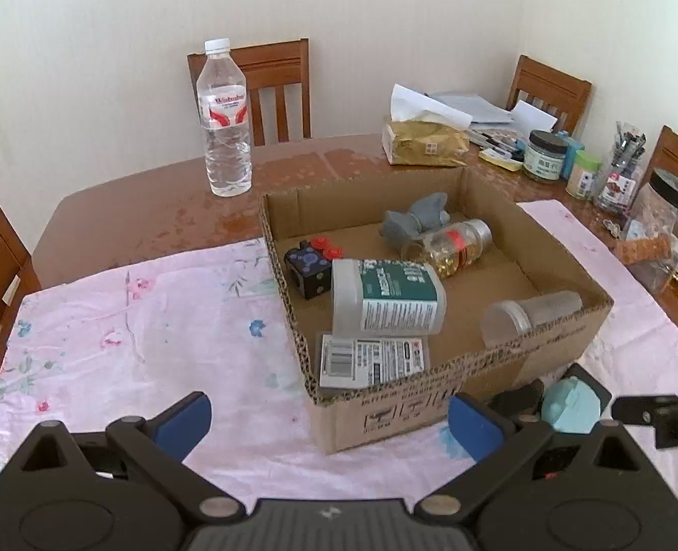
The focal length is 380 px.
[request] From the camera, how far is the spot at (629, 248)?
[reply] 15.8 in
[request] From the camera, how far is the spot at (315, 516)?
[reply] 2.1 in
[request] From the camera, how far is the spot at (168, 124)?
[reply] 43.5 in
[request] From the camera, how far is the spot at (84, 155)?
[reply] 40.8 in
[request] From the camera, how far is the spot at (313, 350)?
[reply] 11.4 in
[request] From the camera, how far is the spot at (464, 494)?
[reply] 2.3 in
